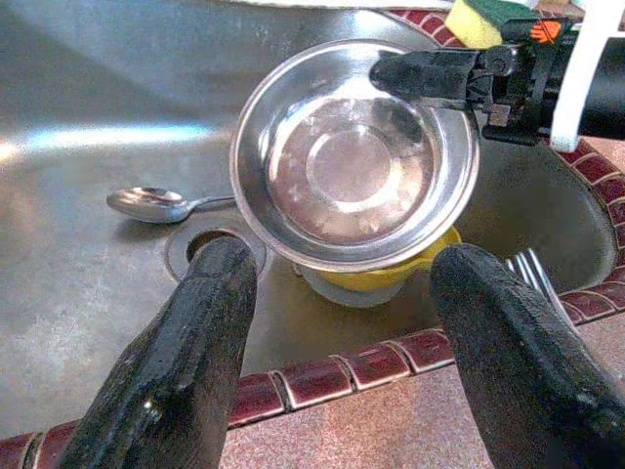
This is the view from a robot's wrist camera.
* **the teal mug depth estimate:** not in view
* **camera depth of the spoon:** 34 centimeters
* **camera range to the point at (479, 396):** 8 centimeters
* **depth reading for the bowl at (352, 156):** 26 centimeters
